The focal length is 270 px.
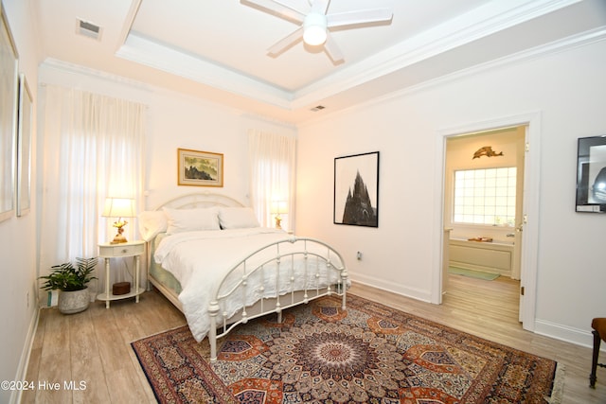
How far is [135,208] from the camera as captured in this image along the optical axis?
3.55 metres

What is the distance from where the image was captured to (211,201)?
441cm

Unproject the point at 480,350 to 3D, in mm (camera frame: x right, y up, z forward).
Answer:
(1517, -1270, 2338)

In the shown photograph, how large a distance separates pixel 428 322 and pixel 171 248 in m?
2.85

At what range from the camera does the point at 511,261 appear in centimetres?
477

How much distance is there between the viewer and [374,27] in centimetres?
288

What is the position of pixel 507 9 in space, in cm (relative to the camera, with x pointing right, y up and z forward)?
(177, 167, 237)

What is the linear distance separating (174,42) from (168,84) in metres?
0.68

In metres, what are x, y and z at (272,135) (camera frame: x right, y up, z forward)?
(-0.57, 1.23, 5.07)

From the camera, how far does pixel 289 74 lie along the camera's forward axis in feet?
13.0

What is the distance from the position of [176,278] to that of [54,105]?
2.47 metres

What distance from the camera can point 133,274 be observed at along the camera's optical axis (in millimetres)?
3574

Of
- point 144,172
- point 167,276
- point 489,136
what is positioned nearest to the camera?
point 167,276

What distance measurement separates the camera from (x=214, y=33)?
3.05 meters

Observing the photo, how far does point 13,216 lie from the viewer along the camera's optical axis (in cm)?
170

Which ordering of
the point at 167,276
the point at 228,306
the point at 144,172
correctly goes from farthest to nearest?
the point at 144,172 > the point at 167,276 > the point at 228,306

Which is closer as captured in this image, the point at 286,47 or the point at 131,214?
the point at 286,47

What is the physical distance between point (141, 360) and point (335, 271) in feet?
6.30

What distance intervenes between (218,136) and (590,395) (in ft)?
15.9

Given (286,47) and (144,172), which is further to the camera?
(144,172)

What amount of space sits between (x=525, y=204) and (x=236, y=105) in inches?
161

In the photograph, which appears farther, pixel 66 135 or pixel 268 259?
pixel 66 135

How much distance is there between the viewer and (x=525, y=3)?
2.28 metres
